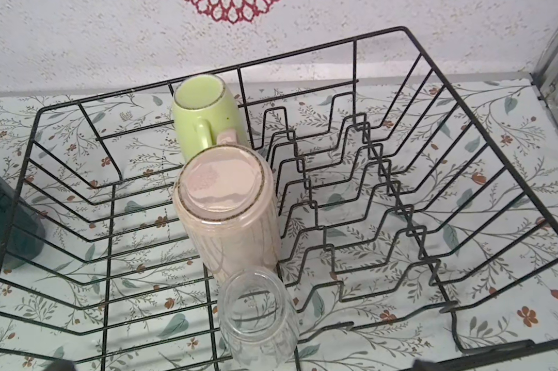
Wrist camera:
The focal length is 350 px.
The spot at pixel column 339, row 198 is 0 centimeters above the table.
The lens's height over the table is 37 centimeters.
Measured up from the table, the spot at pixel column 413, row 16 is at 7 centimeters.
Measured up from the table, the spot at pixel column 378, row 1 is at 9 centimeters.
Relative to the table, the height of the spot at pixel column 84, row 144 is 0 centimeters.
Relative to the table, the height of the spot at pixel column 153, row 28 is 8 centimeters.
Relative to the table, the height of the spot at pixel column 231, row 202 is 15 centimeters.
